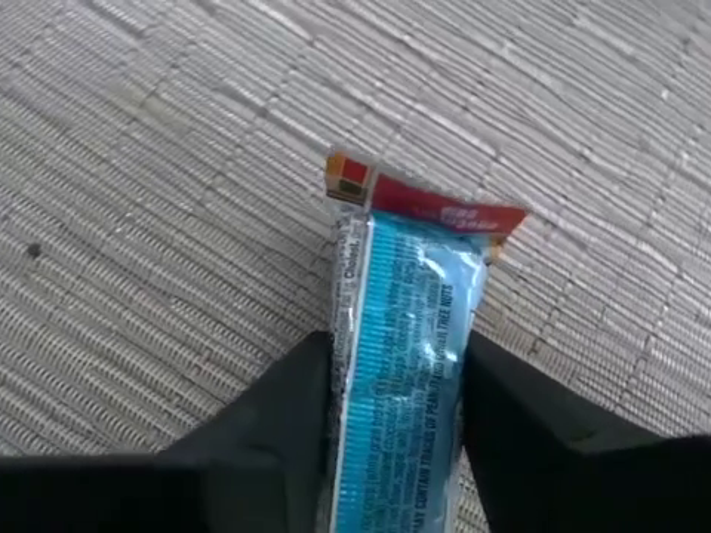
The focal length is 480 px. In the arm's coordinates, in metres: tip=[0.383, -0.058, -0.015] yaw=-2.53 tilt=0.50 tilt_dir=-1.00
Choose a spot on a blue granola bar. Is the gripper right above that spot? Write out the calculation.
Blue granola bar: pixel (402, 320)
Going straight down, the gripper lands at: (387, 350)
Gap right in the picture ≈ 0.000 m
Gap up in the picture ≈ 0.006 m
Picture right, in the arm's axes = (cos(yaw), sin(yaw)) = (cos(-2.53), sin(-2.53)) = (-0.819, -0.574)
Picture up, in the arm's axes = (-sin(yaw), cos(yaw)) = (0.574, -0.819)
Move = gap right × picture right + gap up × picture up = 0.000 × (-0.819, -0.574) + 0.006 × (0.574, -0.819) = (0.003, -0.005) m
Goal = tip + move = (0.383, -0.058) + (0.003, -0.005) = (0.386, -0.063) m
Length of the move = √(0.003² + (-0.005)²) = 0.006 m
Lined up (within 0.02 m)? 0.006 < 0.02, so yes
